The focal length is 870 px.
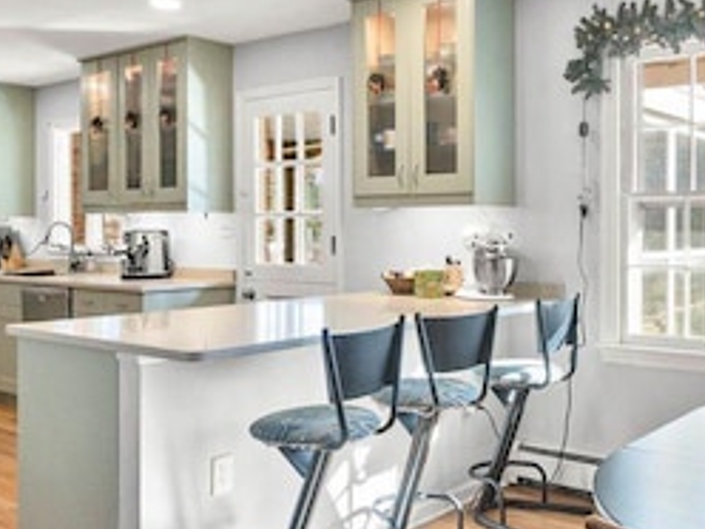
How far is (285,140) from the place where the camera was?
18.0 feet

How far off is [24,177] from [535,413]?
16.6 ft

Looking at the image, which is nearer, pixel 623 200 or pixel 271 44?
pixel 623 200

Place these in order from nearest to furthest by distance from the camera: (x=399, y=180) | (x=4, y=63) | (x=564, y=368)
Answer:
1. (x=564, y=368)
2. (x=399, y=180)
3. (x=4, y=63)

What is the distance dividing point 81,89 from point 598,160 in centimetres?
406

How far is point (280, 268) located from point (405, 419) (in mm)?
2625

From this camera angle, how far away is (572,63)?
12.9 feet

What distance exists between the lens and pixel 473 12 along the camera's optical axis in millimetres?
4060

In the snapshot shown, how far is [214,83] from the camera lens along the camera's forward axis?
225 inches

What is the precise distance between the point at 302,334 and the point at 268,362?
0.76 feet

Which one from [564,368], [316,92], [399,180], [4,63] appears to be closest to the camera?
[564,368]

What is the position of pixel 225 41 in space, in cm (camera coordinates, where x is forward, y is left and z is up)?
(572, 74, 138)

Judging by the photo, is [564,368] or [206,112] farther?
[206,112]

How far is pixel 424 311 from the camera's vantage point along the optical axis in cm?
375

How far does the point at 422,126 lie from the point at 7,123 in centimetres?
441

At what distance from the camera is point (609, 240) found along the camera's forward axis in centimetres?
390

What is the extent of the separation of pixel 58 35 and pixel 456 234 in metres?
2.84

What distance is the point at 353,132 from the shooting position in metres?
4.66

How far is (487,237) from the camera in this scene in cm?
435

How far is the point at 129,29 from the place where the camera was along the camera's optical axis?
556cm

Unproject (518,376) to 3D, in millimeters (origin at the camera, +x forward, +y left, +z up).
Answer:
(3298, -648, -434)

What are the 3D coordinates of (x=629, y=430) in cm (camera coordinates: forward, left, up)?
(382, -127, -76)

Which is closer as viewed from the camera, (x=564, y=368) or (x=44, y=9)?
(x=564, y=368)
